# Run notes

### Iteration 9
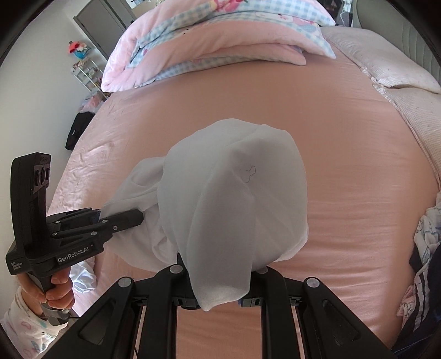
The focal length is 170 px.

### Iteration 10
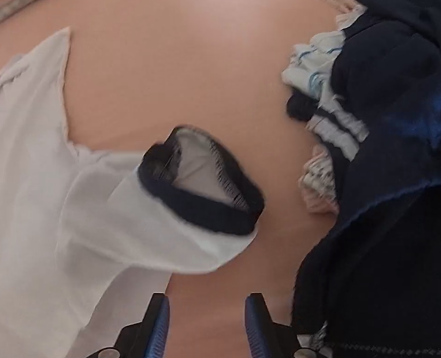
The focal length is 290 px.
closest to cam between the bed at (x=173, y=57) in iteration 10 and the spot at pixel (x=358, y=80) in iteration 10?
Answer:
The closer one is the spot at pixel (x=358, y=80) in iteration 10.
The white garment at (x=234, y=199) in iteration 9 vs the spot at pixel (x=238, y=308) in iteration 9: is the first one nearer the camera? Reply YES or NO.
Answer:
YES
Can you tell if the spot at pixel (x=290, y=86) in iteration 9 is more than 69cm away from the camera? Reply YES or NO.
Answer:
NO
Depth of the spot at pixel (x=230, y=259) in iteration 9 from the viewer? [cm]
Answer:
The spot at pixel (x=230, y=259) in iteration 9 sits about 7.2cm away.
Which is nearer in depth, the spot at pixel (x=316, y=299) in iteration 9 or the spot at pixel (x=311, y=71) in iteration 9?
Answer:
The spot at pixel (x=316, y=299) in iteration 9 is nearer.
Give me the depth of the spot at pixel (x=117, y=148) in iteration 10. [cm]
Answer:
It's 21.7cm away.
